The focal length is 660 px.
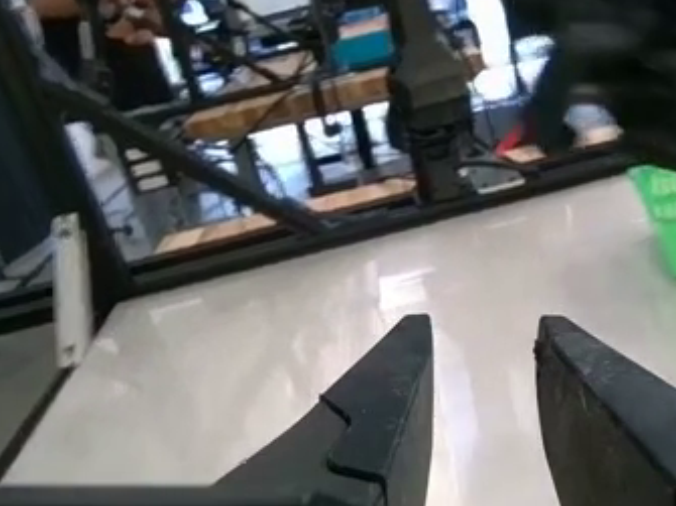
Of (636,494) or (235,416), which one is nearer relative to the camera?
(636,494)

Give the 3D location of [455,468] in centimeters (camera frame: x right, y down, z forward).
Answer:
(6.5, 11.9, 35.9)

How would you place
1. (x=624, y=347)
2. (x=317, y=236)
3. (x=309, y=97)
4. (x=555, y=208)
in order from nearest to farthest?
(x=624, y=347)
(x=555, y=208)
(x=317, y=236)
(x=309, y=97)

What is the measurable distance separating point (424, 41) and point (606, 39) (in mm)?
366

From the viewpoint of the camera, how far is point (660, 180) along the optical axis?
0.514 meters

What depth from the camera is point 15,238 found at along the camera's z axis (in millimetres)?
3623

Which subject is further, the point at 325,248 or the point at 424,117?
the point at 325,248

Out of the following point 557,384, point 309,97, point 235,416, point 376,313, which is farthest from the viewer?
point 309,97

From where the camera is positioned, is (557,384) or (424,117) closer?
(557,384)

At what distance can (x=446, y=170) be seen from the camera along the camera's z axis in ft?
2.220

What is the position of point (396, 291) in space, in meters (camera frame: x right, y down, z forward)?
(0.053, 0.033, 0.574)

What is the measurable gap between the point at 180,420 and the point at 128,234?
0.310 m

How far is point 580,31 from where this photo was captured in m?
0.271

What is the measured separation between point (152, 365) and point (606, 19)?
44.2 cm

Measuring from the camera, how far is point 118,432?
1.626 feet

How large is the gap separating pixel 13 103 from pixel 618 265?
21.95 inches

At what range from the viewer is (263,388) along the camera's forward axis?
1.621 ft

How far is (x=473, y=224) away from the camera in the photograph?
0.658 metres

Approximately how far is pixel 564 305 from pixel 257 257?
343mm

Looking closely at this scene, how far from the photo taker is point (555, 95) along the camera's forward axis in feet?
0.914

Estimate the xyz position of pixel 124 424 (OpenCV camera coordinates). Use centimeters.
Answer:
(-15.2, 12.4, 50.4)

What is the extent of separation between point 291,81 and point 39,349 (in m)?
1.187

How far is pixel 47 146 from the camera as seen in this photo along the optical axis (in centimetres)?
65.9
